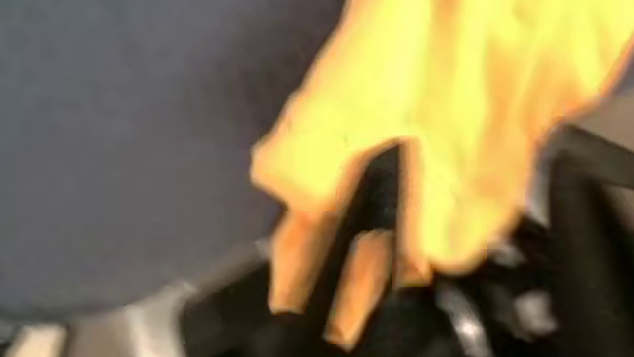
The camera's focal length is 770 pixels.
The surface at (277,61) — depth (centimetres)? Roughly 22.9 cm from the viewpoint.
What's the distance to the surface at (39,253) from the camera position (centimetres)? 23.2 cm from the camera.
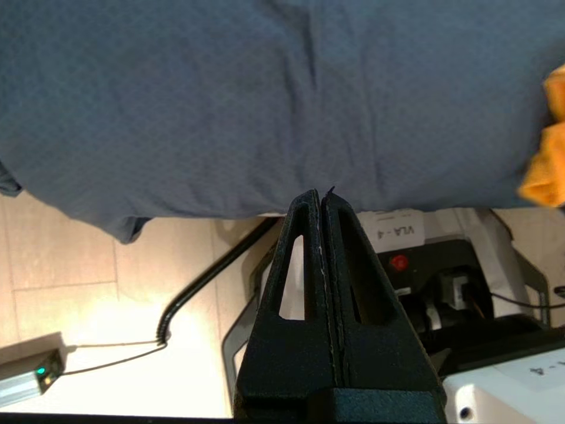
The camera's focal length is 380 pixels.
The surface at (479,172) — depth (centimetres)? Roughly 31.8 cm from the viewpoint.
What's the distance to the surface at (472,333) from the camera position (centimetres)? 41.2 cm from the camera.
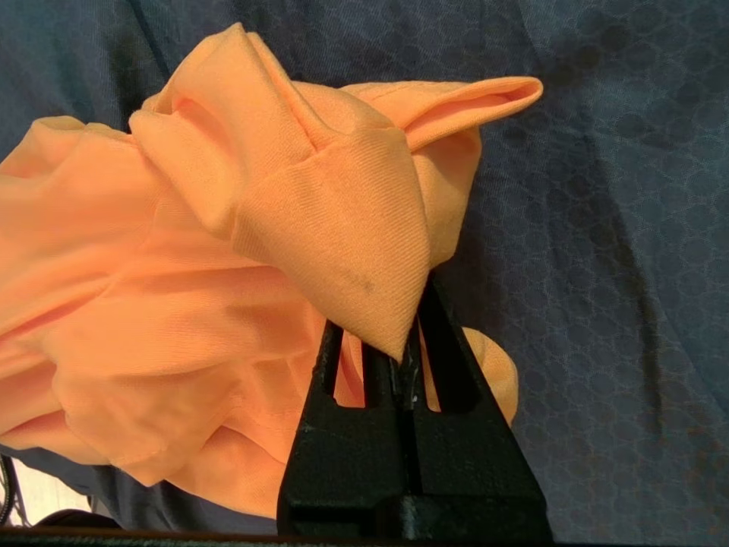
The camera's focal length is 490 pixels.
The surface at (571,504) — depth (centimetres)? Roughly 21.0 cm from the viewpoint.
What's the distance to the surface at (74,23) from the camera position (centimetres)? 23.9 cm from the camera.
